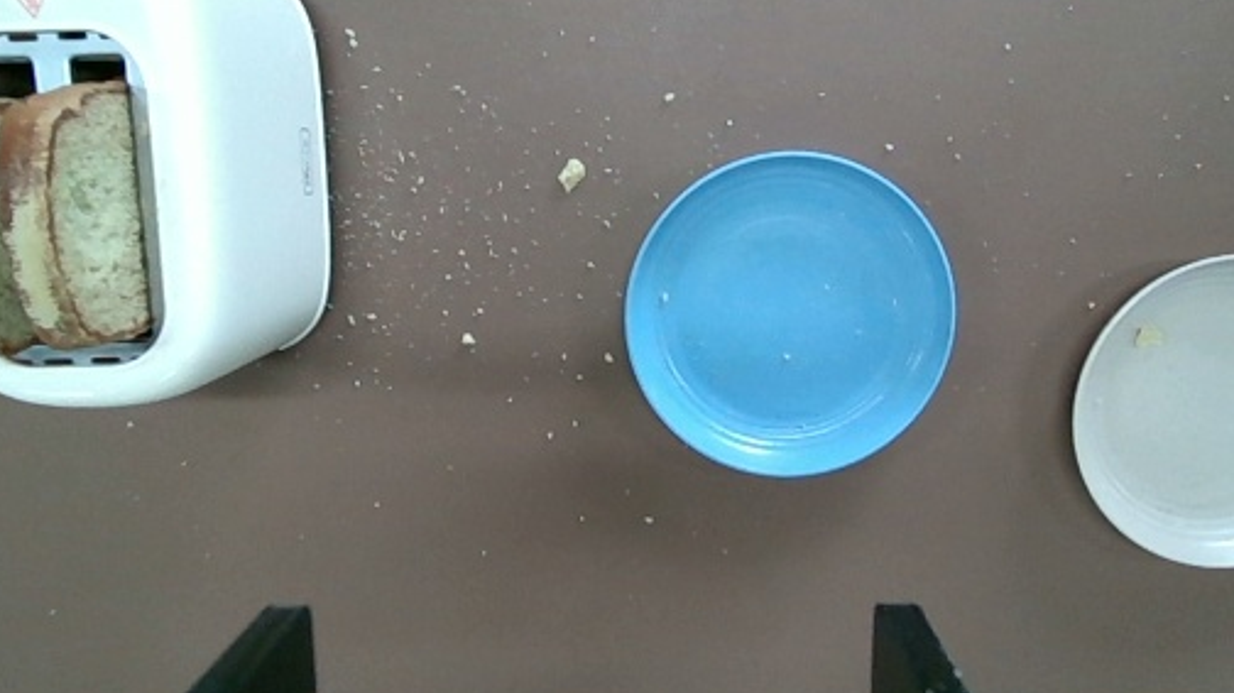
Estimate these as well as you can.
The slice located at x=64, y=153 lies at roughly 37.3 cm from the camera.
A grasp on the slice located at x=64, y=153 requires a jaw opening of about 5.4 cm.
